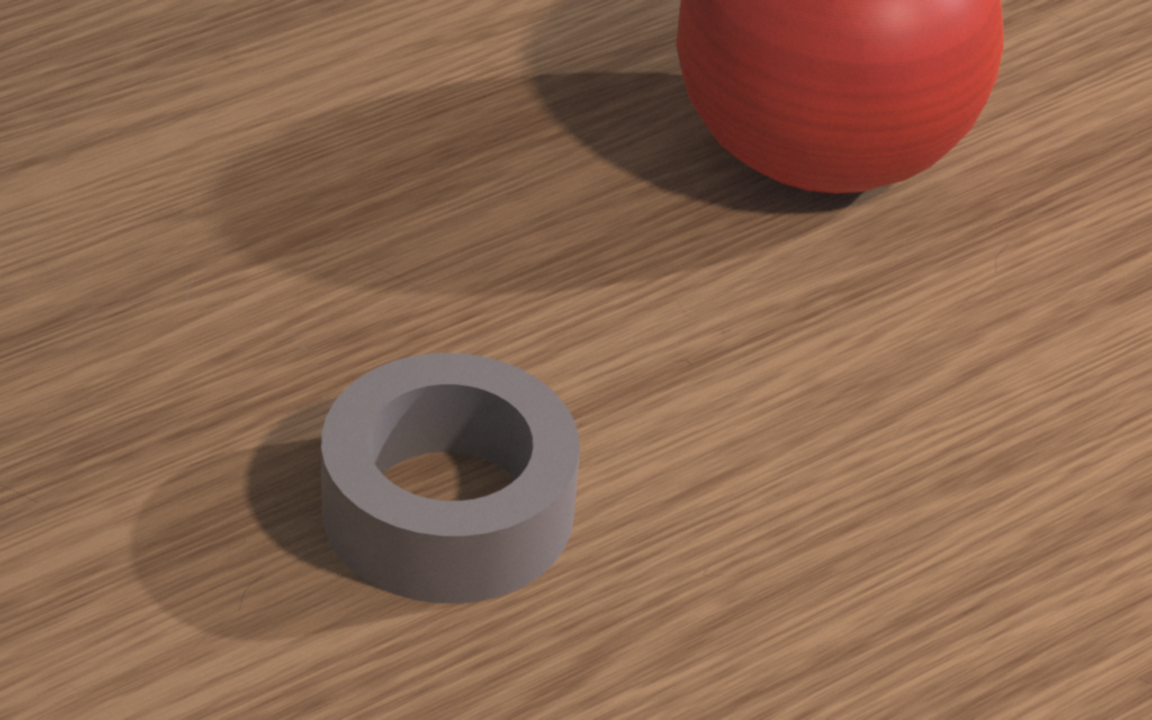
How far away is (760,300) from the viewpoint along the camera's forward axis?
1.982 feet

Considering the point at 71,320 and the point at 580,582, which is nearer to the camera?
the point at 580,582

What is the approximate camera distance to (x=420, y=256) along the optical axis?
1.994ft

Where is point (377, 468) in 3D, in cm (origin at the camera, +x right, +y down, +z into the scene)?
(-3.8, 2.1, 53.4)

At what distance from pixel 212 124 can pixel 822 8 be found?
0.145 metres

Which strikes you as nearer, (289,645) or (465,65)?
(289,645)

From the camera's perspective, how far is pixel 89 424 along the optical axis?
564 millimetres

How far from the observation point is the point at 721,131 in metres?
0.612

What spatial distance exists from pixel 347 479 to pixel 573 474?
0.142 feet

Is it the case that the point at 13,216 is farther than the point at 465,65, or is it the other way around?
the point at 465,65

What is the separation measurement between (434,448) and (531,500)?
0.040 meters

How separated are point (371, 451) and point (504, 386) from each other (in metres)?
0.029

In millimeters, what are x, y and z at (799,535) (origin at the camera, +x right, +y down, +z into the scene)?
(44, 35, 554)

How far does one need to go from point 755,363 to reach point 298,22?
0.153 meters

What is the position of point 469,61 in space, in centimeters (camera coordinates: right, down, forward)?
(-2.5, -7.1, 65.9)

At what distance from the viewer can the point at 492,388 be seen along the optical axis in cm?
55.1

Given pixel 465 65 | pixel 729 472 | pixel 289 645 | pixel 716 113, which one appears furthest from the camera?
pixel 465 65

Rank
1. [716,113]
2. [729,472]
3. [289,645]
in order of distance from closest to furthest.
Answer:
[289,645], [729,472], [716,113]

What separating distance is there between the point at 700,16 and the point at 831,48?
33 millimetres

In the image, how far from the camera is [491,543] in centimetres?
52.5

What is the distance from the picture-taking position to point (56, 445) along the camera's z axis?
1.834 feet

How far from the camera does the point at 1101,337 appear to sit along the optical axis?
1.975ft

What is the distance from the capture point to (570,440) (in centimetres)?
54.2
